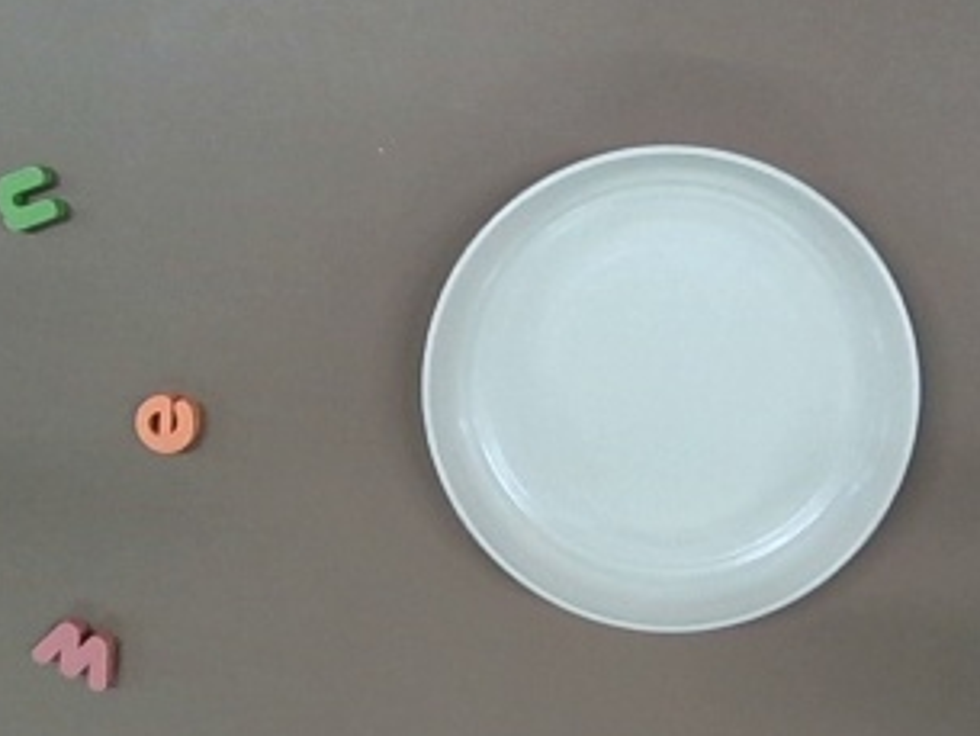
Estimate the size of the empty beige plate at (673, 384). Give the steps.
True size: about 19.9 cm
Opposite edges: (422, 388), (920, 388)
Apparent size = 920 - 422 = 498 px
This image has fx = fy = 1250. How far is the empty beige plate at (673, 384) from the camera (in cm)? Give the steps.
Distance = focal length * true size / apparent size = 1250 * 19.9 / 498 = 49.9 cm
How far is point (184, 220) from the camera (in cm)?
52.1
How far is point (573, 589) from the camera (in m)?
0.52
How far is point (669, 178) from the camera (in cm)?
49.1
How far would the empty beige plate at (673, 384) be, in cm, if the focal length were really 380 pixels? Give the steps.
Distance = focal length * true size / apparent size = 380 * 19.9 / 498 = 15.2 cm
